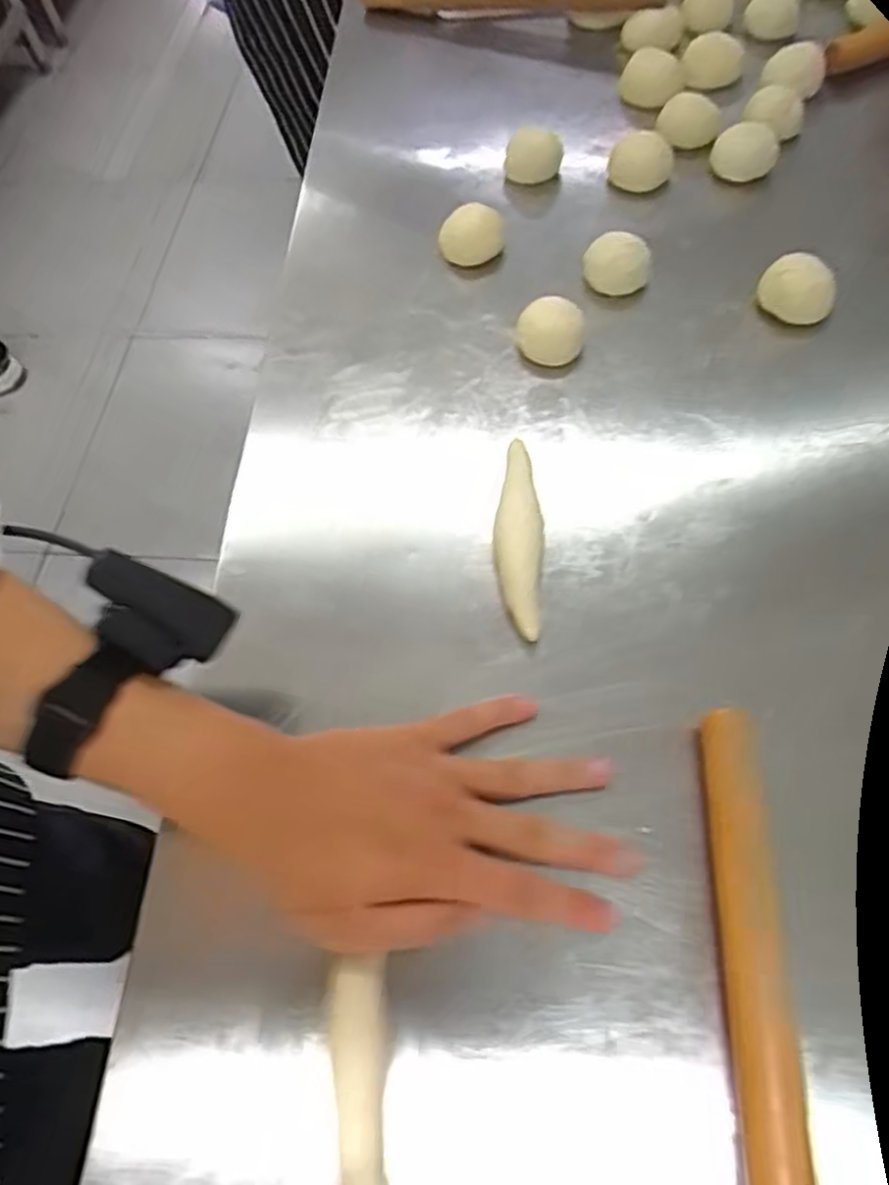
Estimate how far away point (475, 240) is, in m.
0.580
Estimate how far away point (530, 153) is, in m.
0.651
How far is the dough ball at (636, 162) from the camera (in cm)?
64.4
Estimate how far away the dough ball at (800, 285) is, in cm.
53.0
